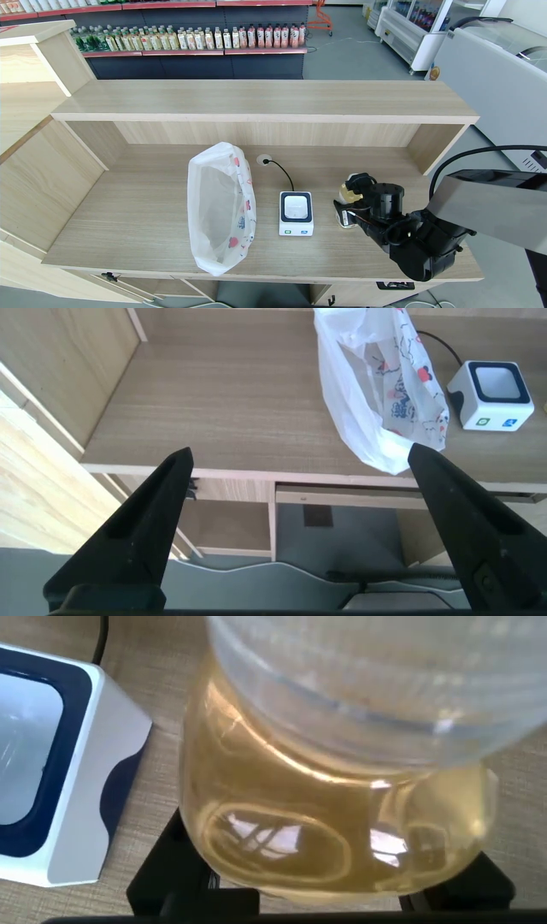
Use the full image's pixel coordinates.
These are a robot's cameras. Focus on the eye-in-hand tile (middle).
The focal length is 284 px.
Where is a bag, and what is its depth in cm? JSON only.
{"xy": [381, 393], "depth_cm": 52.8}
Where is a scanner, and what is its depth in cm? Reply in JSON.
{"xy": [494, 392], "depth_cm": 46.3}
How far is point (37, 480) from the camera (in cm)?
52.8
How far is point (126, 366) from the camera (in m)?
0.57
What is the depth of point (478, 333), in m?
0.64
